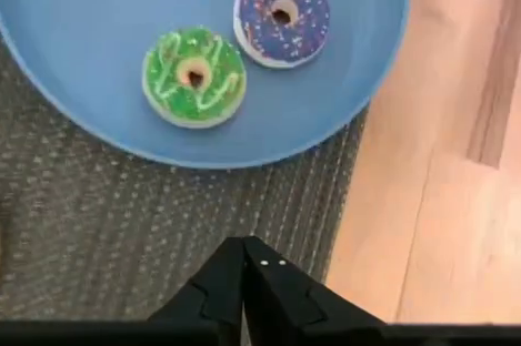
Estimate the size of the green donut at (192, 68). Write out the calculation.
Physical size ~ 4.7 cm
Edge pixels: (143, 78), (246, 78)
Size in pixels = 246 - 143 = 103 px
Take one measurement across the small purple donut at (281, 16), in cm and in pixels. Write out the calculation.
Physical size ~ 4.7 cm
Edge pixels: (234, 28), (327, 28)
Size in pixels = 327 - 234 = 93 px
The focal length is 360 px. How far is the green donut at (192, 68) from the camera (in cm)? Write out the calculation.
Depth = focal length * physical size / size in pixels = 360 * 4.7 / 103 = 16.4 cm
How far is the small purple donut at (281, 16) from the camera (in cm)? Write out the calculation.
Depth = focal length * physical size / size in pixels = 360 * 4.7 / 93 = 18.2 cm
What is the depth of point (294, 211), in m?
0.188
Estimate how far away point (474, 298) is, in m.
0.197
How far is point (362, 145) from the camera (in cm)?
19.6
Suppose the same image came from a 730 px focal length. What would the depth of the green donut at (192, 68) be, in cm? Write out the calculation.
Depth = focal length * physical size / size in pixels = 730 * 4.7 / 103 = 33.3 cm
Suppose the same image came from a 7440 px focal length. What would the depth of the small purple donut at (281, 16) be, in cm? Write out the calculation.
Depth = focal length * physical size / size in pixels = 7440 * 4.7 / 93 = 376.0 cm
